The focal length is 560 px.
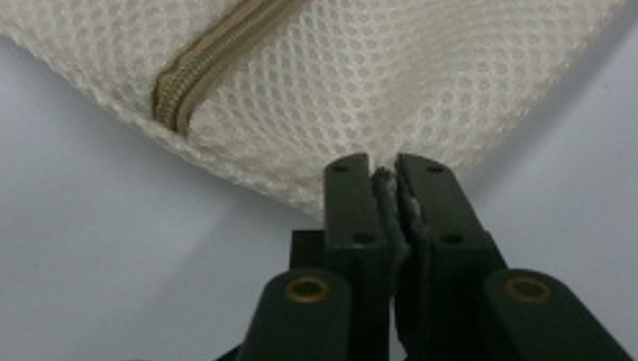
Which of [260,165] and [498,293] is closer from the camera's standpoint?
[498,293]

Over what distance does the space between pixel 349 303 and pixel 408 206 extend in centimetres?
2.7

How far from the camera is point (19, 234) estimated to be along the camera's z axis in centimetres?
13.8

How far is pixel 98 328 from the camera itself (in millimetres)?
131

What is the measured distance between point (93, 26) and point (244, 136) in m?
0.04

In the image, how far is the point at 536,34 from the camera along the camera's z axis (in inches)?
4.89

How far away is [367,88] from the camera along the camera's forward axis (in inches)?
4.98

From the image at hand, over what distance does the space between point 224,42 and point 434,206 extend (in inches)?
2.42

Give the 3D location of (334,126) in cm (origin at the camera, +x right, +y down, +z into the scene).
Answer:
(0.3, -1.2, 12.1)

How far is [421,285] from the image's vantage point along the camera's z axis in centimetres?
7.9

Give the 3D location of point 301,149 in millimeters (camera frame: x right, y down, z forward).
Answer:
(-4, -6, 117)

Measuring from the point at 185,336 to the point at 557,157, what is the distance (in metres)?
0.10

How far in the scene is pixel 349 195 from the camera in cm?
8.8

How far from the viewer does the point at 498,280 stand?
2.78 inches

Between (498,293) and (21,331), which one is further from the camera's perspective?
(21,331)

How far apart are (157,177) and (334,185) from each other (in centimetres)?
6.8

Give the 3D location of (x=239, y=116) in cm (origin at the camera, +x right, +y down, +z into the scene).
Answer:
(-1.7, -1.4, 11.8)

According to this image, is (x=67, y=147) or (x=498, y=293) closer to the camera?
(x=498, y=293)

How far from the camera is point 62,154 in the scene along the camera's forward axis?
0.14 meters

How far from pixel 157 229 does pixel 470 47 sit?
0.09 m

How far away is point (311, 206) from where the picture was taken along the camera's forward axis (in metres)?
0.11
